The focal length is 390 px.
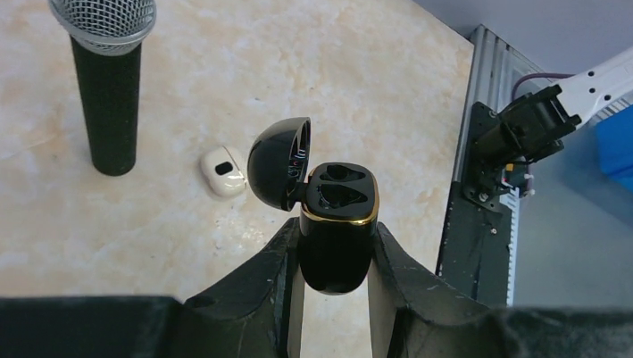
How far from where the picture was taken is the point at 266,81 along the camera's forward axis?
502 mm

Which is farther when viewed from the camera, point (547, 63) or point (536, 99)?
point (547, 63)

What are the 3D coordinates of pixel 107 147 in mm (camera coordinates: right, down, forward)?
(-179, -27, 339)

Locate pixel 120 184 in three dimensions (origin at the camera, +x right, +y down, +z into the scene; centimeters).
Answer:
(-19.2, 0.5, 38.5)

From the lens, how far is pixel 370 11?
0.65 meters

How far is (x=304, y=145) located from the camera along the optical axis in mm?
119

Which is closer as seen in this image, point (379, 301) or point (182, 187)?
point (379, 301)

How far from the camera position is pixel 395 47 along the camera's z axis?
0.64 metres

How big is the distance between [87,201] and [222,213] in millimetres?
124

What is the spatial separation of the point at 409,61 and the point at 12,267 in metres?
0.58

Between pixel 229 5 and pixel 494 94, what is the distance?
0.48m

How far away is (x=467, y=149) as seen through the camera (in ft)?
1.97

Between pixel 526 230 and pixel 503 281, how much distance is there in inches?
4.35

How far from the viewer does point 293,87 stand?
1.698 feet

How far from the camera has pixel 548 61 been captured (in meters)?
0.78

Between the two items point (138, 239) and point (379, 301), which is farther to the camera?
point (138, 239)

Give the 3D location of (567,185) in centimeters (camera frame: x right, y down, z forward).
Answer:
(46.1, 1.1, 68.2)

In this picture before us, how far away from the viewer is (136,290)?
1.169ft

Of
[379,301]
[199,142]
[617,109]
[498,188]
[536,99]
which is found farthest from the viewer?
[617,109]

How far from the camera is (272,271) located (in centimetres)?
9.3

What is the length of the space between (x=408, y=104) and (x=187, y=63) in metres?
0.33

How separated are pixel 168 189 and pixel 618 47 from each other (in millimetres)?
840

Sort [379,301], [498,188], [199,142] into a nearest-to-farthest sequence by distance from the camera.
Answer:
[379,301], [199,142], [498,188]
